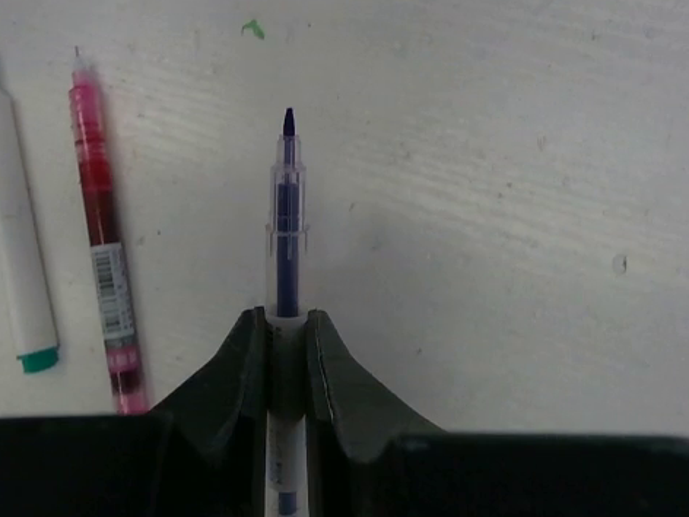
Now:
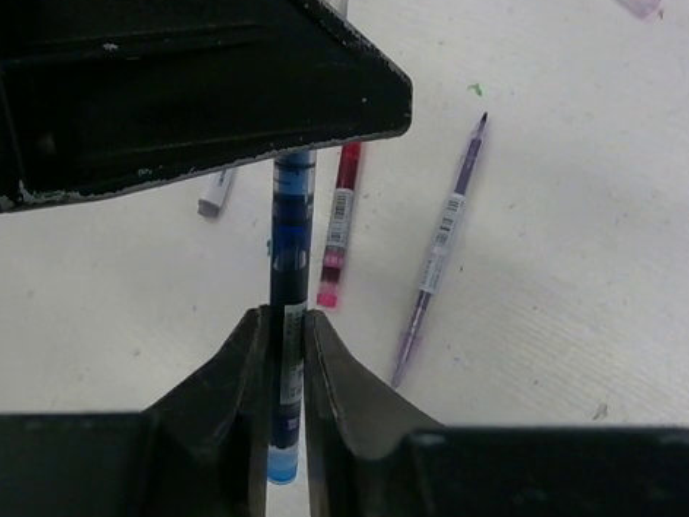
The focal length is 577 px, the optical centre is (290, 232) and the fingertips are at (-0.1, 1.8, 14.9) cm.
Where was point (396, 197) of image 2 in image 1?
[184, 231]
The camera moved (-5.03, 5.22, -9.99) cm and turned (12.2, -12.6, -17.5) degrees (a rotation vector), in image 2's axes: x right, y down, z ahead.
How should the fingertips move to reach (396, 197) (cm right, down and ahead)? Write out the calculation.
In image 1: (184, 231)
Lens distortion: small
Corrected for the turn = (184, 231) rotated by (-12.2, 12.6, 17.5) degrees = (296, 340)
Disparity in y = 340 - 197 = 143 px
Pixels from centre = 340 - 232 = 108 px
Depth = (focal length * move down - pixels from centre * move ahead) / disparity = (577 * 5.22 - 108 * (-9.99)) / 143 = (3011.94 - (-1078.92)) / 143 = 4090.86 / 143 = 28.6 cm
Right of the camera = (x - centre x) * depth / focal length = (396 - 290) * 28.6 / 577 = 5.3 cm
Down from the camera = (y - centre y) * depth / focal length = (197 - 232) * 28.6 / 577 = -1.7 cm
Offset = (right, down, depth) - fingertips = (5.3, -1.7, 28.6) - (-0.1, 1.8, 14.9) = (5.4, -3.5, 13.7) cm
Would the fingertips close on that exact spot? no
